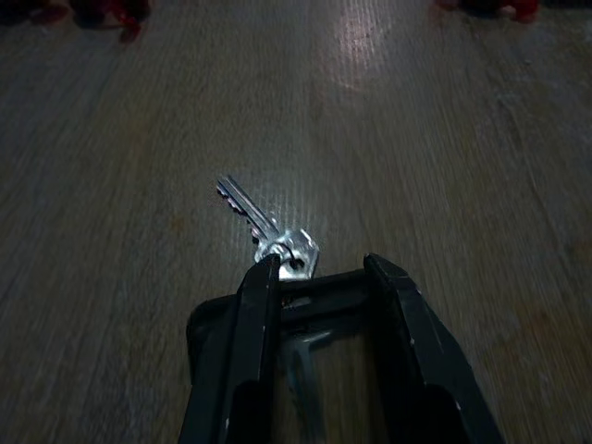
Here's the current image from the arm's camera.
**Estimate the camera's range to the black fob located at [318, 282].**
Approximately 13 centimeters

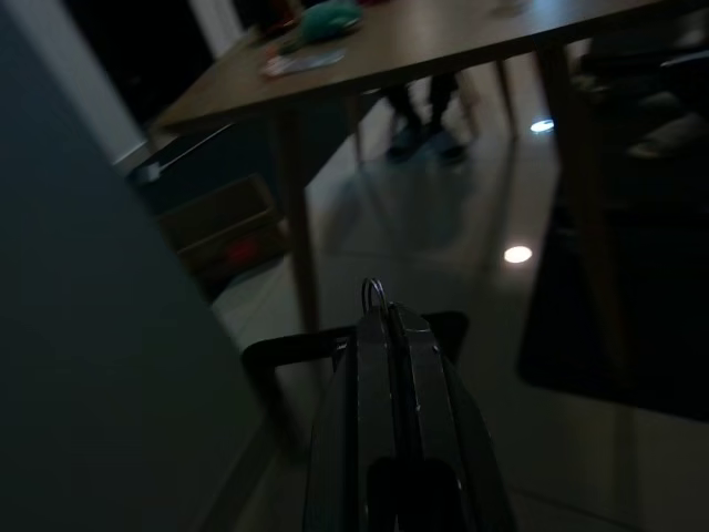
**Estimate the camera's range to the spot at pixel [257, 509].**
Approximately 93 centimeters

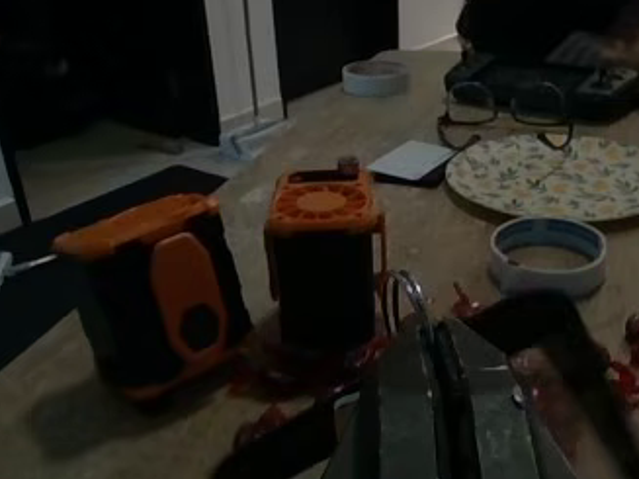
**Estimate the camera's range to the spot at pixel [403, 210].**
Approximately 63 centimeters

